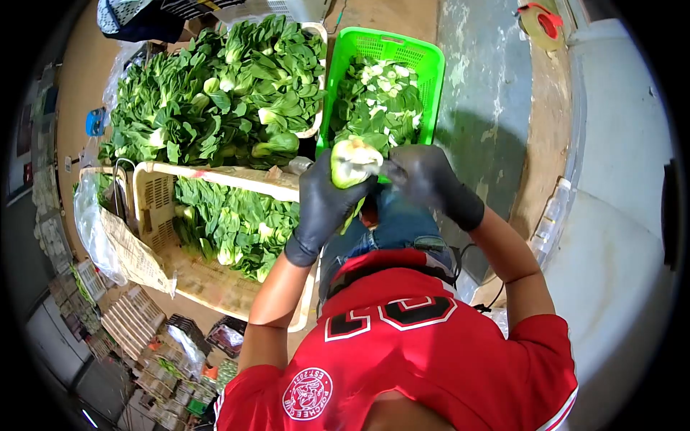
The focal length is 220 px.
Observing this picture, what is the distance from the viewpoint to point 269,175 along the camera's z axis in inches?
19.48

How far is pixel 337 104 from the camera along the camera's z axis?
3.010 feet

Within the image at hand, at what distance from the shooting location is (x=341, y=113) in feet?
3.101

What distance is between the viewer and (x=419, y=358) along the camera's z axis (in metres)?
0.164

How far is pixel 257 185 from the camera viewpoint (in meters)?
0.468

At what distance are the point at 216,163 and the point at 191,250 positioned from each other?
0.440 metres

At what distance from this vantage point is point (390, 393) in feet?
0.475

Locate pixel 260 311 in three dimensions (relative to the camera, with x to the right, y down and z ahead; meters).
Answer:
(-0.128, 0.150, 0.307)

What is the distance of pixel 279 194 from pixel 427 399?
0.448 m

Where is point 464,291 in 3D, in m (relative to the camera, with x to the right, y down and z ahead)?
(0.377, 0.233, 0.580)

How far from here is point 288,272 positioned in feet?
0.959

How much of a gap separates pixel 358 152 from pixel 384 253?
0.686 feet

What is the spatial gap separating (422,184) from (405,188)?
0.074ft

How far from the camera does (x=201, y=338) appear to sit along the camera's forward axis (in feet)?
6.232

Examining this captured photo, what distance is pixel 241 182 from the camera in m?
0.473

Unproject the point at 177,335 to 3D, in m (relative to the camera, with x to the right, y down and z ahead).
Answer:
(-1.884, 1.366, 1.711)
